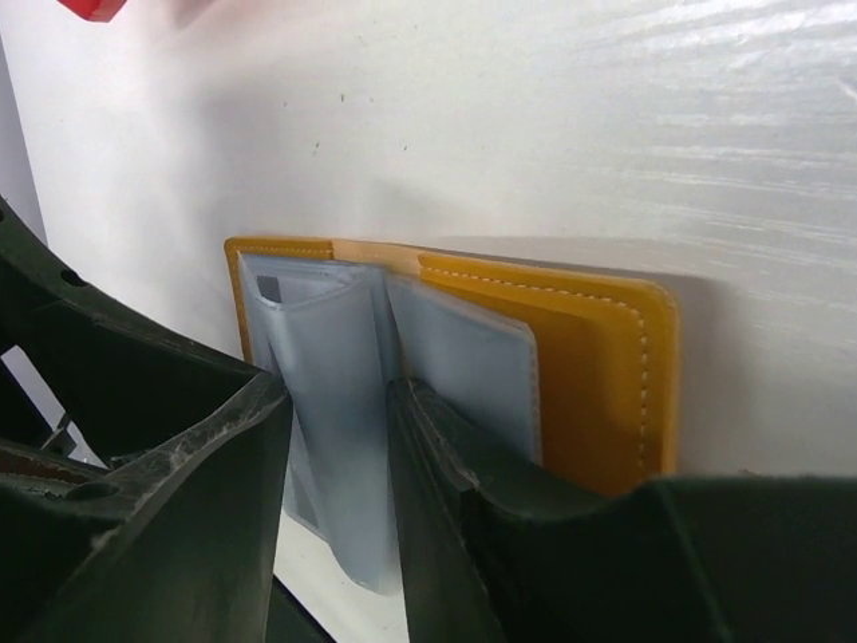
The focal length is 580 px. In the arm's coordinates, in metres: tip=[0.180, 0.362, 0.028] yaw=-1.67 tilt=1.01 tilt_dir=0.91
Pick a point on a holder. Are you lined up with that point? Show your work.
Holder: pixel (588, 374)
Spot straight below the gripper: (338, 390)
Offset right in the image: about 0.058 m
Offset up in the image: about 0.025 m
Image right, in the arm's axes = (cos(yaw), sin(yaw)) = (cos(-1.67), sin(-1.67)) = (-0.099, -0.995)
Image up, in the arm's axes = (-sin(yaw), cos(yaw)) = (0.995, -0.099)
Move = offset right * image right + offset up * image up = 0.058 * (-0.099, -0.995) + 0.025 * (0.995, -0.099) = (0.019, -0.060) m
Target = tip + move = (0.180, 0.362) + (0.019, -0.060) = (0.199, 0.302) m
Distance to move = sqrt(0.019^2 + (-0.060)^2) = 0.063 m
Lined up (within 0.02 m)? 0.063 >= 0.02, so no
